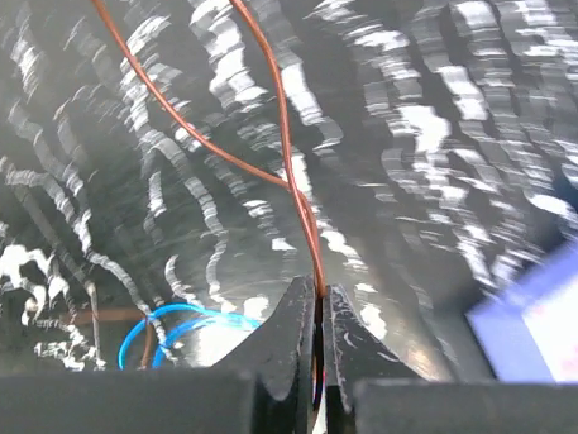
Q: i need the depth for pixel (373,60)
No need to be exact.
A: 16 inches
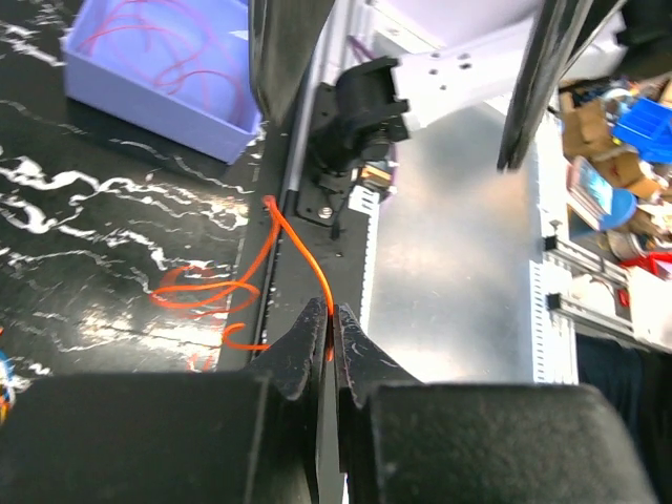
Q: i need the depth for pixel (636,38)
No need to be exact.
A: 13 inches
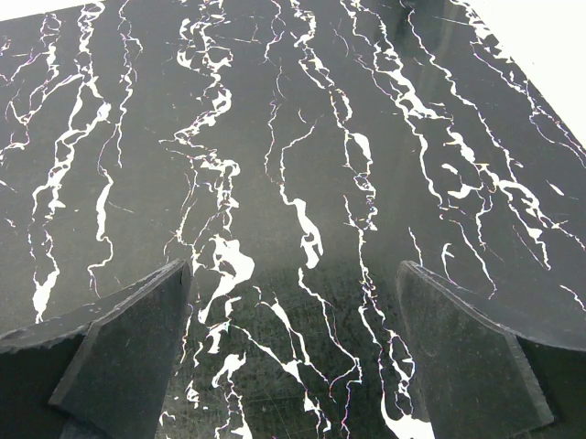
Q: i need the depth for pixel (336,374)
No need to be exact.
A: 8 inches
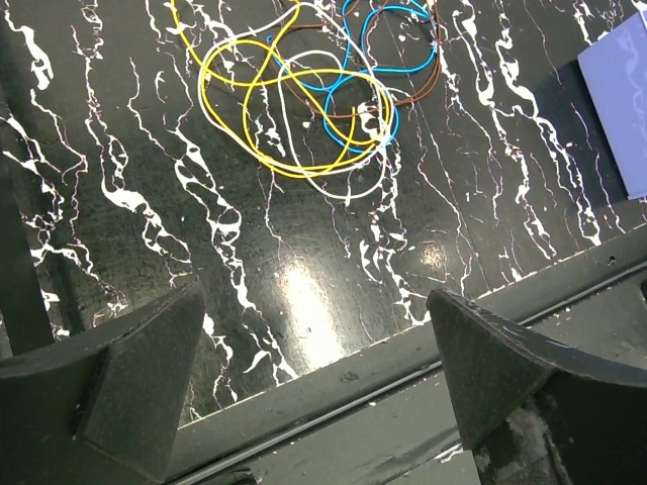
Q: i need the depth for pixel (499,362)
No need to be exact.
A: 4 inches
